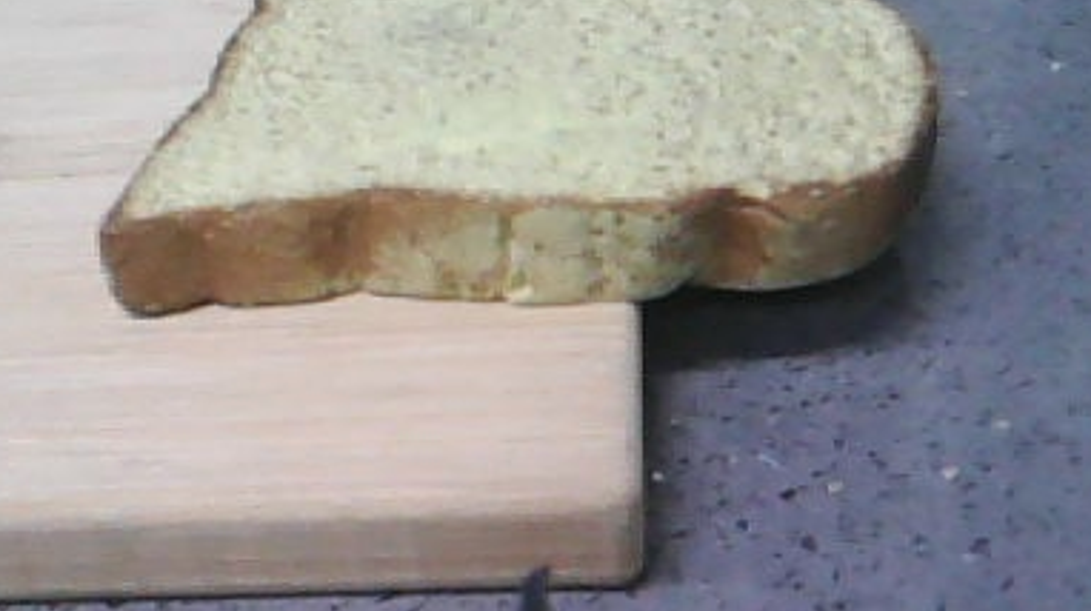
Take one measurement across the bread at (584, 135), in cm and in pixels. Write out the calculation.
Physical span ≈ 14.1 cm
Endpoints: (158, 147), (932, 126)
Apparent span = √((932 − 158)² + (147 − 126)²) = 774 px
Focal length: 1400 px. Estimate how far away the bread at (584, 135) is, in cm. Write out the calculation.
Distance = focal length × physical span ÷ apparent span = 1400 × 14.1 ÷ 774 = 25.5 cm
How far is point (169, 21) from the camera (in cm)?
37.2
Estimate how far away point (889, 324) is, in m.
0.254
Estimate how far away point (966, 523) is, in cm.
20.7
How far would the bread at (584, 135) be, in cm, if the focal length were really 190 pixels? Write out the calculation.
Distance = focal length × physical span ÷ apparent span = 190 × 14.1 ÷ 774 = 3.5 cm
